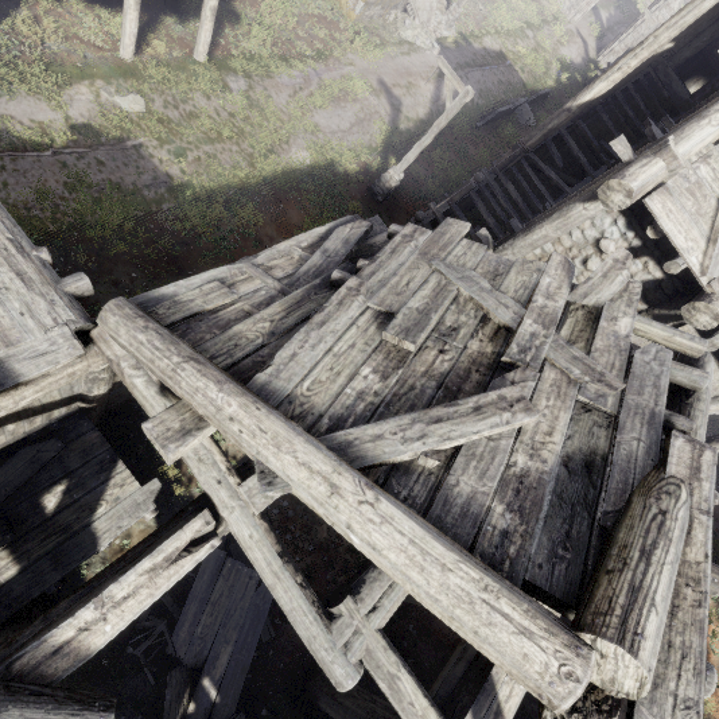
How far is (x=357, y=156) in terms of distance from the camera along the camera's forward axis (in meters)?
17.4

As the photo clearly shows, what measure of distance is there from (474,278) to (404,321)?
132 centimetres

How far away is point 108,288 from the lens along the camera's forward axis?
10.1 metres

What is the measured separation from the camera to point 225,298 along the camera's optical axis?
5255 mm

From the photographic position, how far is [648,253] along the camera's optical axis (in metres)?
8.49

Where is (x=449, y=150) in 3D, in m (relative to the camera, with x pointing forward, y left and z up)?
(21.31, -4.22, 10.01)

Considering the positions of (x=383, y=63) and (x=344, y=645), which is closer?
(x=344, y=645)

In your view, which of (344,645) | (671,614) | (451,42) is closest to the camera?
(671,614)

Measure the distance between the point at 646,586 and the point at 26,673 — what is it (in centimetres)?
473

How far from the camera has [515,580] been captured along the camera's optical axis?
3.14 meters

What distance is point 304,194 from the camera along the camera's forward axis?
595 inches

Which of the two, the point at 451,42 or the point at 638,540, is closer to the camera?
the point at 638,540

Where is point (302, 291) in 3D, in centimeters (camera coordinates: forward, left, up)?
(543, 74, 85)

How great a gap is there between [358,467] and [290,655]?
22.5ft

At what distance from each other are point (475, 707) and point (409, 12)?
28.4 m

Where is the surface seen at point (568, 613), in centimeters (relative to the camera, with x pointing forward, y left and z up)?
(316, -150, -184)

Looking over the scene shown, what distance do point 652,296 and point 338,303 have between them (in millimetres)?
7025

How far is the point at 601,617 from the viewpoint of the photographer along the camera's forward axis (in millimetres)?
2697

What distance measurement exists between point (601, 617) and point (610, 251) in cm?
778

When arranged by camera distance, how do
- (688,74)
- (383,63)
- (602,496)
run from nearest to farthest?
(602,496)
(688,74)
(383,63)

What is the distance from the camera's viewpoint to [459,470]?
3.67 metres

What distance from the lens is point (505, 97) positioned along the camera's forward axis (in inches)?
1040
